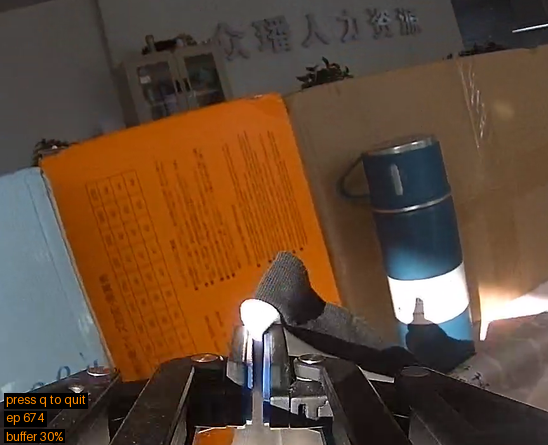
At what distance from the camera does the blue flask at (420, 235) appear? 344 mm
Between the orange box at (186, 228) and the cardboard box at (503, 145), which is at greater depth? the cardboard box
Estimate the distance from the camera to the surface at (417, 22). 5344 mm
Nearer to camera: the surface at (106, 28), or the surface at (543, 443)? the surface at (543, 443)
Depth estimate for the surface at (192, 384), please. 97 mm
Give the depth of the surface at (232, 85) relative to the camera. 4187 mm
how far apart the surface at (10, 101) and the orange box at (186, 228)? 3720 mm
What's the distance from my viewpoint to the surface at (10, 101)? 3302 mm
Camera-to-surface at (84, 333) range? 272 mm
